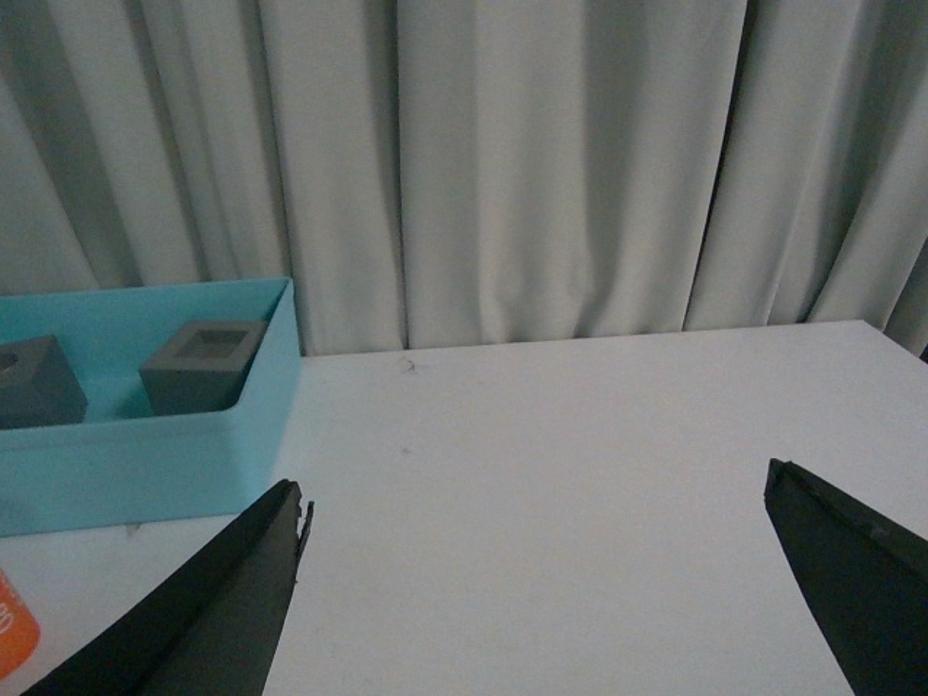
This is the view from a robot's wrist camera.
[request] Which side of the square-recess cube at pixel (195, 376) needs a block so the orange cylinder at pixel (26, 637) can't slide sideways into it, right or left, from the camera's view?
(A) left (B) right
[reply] A
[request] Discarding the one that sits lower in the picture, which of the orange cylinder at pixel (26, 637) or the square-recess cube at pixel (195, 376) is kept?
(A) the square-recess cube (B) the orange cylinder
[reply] A
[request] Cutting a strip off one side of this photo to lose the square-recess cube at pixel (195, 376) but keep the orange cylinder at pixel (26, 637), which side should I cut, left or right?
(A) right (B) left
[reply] A
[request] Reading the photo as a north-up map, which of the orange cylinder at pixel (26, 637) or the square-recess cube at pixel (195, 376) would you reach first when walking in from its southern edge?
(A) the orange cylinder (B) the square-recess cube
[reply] A
